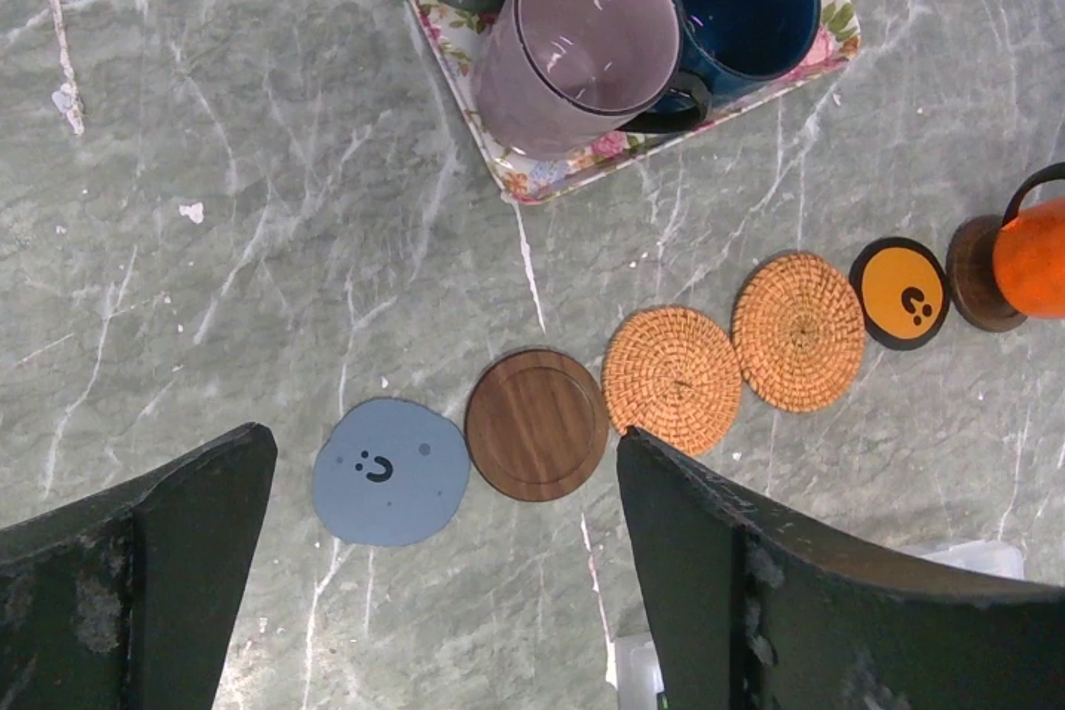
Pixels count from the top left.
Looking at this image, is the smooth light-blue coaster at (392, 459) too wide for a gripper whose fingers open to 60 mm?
Yes

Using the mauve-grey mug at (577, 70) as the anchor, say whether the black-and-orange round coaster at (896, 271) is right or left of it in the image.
Right

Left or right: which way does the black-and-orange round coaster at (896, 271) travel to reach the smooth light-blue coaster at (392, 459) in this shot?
Left

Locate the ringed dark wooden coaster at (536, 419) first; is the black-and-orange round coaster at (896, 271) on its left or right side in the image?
Right

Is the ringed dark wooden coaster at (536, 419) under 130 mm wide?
Yes

